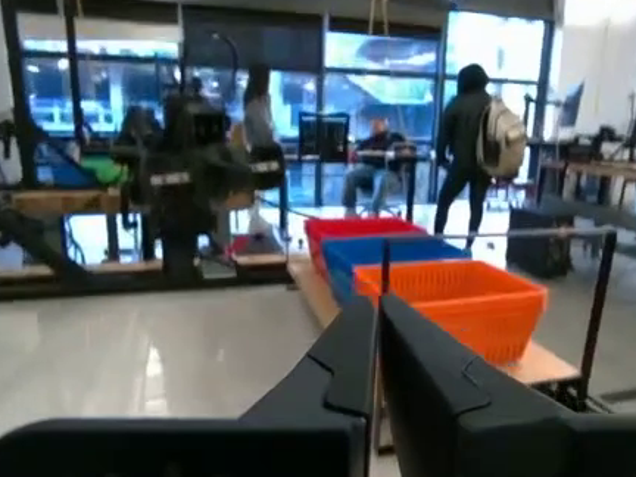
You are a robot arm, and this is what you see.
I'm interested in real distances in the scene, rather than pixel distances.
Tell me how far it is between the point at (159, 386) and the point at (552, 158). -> About 376 cm
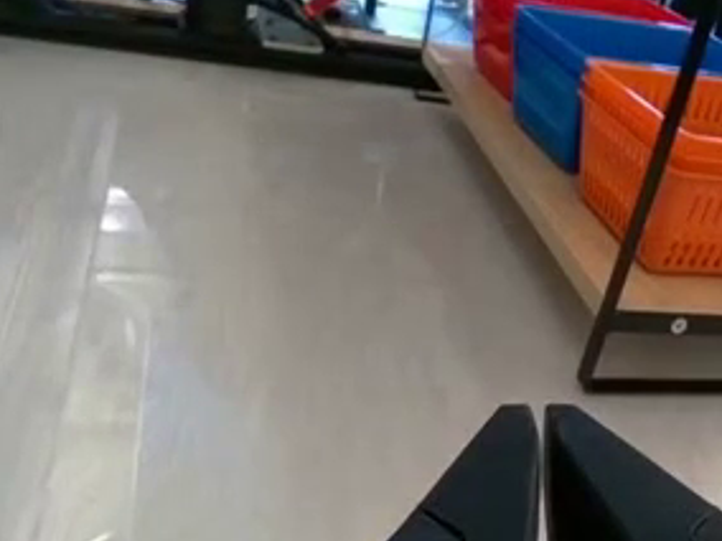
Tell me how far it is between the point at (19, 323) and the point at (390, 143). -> About 28 cm
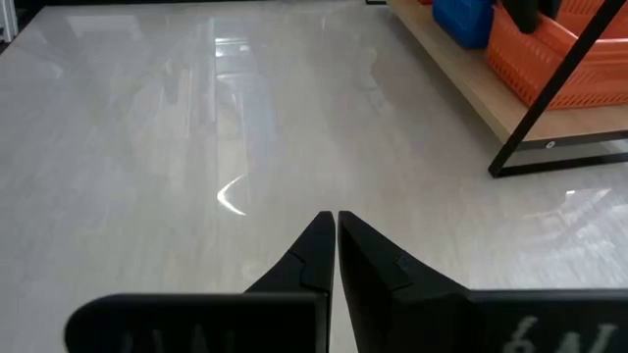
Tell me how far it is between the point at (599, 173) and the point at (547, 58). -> About 14 cm
